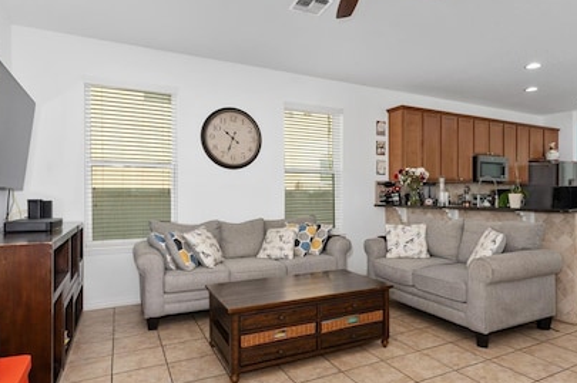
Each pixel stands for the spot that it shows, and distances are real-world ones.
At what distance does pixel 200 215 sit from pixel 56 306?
2.15 meters

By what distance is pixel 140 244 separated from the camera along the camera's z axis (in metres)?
3.84

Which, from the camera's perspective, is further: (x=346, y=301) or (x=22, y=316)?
(x=346, y=301)

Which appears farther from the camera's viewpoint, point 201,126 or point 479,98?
point 479,98

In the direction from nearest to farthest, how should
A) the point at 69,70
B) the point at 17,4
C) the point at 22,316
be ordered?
the point at 22,316
the point at 17,4
the point at 69,70

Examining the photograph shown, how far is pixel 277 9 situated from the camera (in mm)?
3274

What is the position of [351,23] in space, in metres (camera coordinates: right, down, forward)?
(0.58, -1.53, 3.52)

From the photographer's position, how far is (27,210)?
345 centimetres

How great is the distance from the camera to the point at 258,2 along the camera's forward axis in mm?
3157

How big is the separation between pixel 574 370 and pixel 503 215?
1.79 m

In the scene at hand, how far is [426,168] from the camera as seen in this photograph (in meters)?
5.62

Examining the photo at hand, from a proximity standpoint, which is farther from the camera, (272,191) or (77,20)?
(272,191)

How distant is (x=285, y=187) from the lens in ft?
16.6

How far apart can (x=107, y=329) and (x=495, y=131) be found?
6241 mm

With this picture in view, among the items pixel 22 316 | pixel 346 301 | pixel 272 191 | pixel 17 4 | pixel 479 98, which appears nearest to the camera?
pixel 22 316

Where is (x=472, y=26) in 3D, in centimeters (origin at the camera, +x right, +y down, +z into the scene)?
(170, -152, 349)

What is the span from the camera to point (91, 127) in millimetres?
4134

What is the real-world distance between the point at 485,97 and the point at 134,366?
593 centimetres

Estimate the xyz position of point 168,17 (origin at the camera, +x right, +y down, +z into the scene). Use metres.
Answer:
(-1.05, -1.53, 3.50)

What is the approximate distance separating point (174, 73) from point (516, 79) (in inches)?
171

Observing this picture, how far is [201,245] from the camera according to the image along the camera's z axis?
150 inches

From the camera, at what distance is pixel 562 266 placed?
333cm

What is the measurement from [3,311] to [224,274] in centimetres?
180
